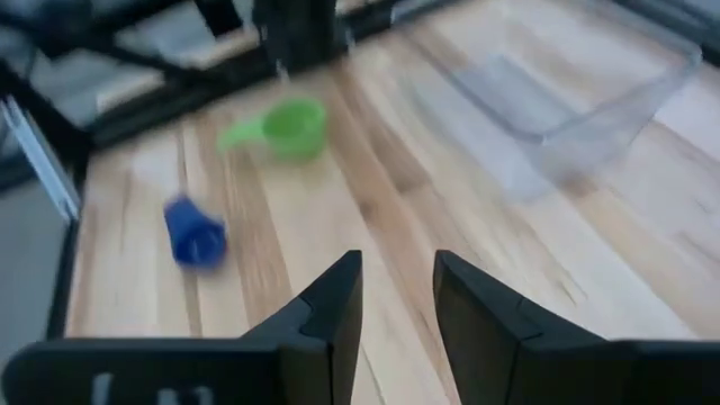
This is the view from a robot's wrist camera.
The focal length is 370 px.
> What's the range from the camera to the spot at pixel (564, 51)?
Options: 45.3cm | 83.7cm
45.3cm
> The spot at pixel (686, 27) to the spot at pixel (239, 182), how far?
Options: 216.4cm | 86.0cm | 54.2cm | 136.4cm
54.2cm
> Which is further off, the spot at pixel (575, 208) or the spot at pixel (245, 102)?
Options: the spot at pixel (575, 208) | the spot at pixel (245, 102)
the spot at pixel (245, 102)
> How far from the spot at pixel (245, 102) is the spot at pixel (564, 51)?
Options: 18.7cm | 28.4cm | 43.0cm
43.0cm
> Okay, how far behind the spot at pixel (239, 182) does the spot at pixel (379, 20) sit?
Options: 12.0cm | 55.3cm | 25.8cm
12.0cm
